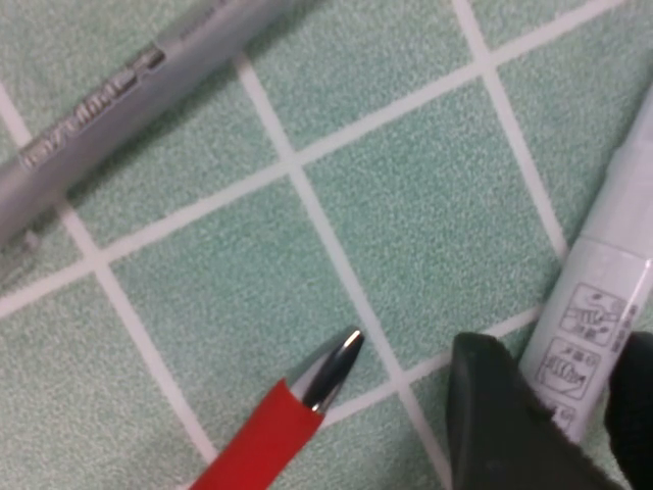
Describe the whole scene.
A green surface with a grid of pale lines holds a grey marker-like object, a red pen-like object with a shiny metallic tip, and a white tube-shaped object with printed pictures. Two dark gripper fingers are at the lower right, on either side of the white object.
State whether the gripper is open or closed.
The gripper is partly open, with its dark fingers on either side of a white marker-like object.
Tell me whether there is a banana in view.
No, there is no banana in view.
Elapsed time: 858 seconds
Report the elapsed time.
858 seconds
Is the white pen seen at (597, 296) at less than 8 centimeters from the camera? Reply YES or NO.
NO
